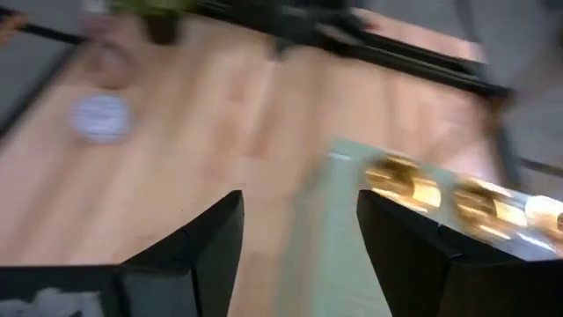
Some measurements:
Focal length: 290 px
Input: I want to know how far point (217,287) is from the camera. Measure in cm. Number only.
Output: 7.4
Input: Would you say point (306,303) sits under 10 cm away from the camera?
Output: No
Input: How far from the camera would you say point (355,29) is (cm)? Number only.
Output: 57.5
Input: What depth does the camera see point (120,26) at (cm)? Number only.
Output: 49.2
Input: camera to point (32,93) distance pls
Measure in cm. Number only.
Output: 39.3
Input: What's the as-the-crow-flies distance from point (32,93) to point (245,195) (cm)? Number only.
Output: 32.6
